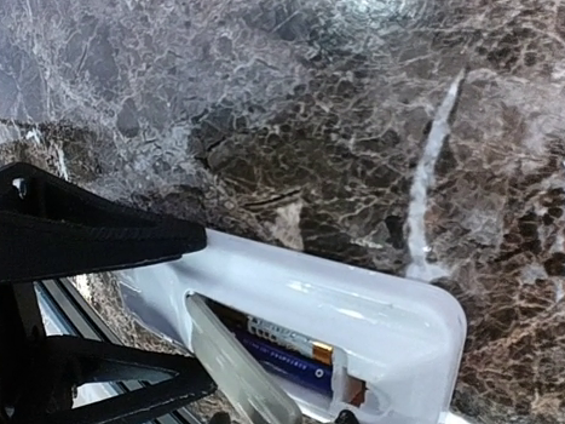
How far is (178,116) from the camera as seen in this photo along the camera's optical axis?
13.7 cm

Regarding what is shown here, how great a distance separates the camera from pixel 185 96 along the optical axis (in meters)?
0.133

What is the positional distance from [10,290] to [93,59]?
0.104 m

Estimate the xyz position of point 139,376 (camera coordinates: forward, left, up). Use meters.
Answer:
(0.142, 0.054, -0.062)

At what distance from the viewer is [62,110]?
7.65 inches

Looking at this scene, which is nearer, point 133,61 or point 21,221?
point 21,221

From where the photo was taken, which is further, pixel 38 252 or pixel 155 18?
pixel 155 18

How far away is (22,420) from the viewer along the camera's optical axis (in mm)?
106

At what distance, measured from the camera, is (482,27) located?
0.242 ft

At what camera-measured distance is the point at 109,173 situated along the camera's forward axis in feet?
0.577

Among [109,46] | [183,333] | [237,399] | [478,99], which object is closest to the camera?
[478,99]

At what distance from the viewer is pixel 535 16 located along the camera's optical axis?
0.218 ft

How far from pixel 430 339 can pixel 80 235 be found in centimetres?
8.7

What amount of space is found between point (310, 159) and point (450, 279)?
0.047 meters

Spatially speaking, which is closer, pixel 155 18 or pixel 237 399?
pixel 237 399

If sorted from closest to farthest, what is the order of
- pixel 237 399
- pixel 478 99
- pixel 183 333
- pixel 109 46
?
1. pixel 478 99
2. pixel 237 399
3. pixel 183 333
4. pixel 109 46

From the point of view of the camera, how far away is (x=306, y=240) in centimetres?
11.7

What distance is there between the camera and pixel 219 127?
0.416ft

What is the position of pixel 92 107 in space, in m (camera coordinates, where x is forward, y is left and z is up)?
(0.173, 0.087, 0.048)

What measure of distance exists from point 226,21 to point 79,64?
100mm

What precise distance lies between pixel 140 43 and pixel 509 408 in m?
0.169

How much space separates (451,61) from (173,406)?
0.425 ft

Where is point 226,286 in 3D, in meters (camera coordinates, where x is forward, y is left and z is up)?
(0.112, 0.015, -0.020)
